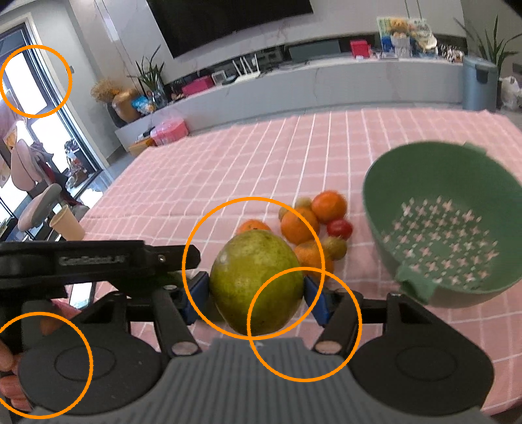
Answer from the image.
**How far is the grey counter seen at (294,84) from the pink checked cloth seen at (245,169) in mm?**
1380 millimeters.

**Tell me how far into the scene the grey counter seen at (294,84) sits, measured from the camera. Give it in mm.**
1513 millimeters.

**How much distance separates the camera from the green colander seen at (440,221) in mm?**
236 millimeters.

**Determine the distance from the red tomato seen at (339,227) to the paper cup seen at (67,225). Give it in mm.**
598 millimeters.

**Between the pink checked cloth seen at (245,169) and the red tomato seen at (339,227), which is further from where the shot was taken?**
The pink checked cloth.

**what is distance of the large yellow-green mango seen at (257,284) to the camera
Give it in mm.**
115 millimeters.

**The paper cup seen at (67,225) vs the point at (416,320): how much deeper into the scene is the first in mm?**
404 millimeters.

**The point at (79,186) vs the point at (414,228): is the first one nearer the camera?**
No.

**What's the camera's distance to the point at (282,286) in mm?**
117 millimeters.

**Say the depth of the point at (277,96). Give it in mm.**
1616 millimeters.

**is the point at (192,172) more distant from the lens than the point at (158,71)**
No.

